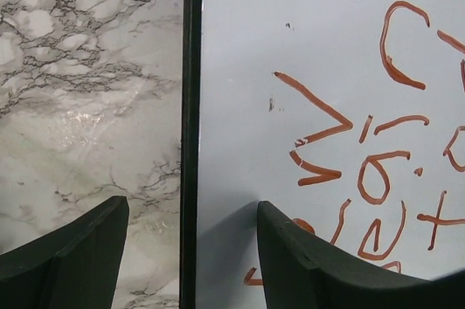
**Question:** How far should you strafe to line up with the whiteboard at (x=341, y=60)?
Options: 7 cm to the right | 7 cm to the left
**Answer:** 7 cm to the right

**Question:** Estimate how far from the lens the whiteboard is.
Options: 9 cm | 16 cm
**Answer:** 16 cm

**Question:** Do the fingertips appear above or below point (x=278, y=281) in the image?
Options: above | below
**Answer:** above

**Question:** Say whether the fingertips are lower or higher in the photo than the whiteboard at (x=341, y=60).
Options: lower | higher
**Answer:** lower

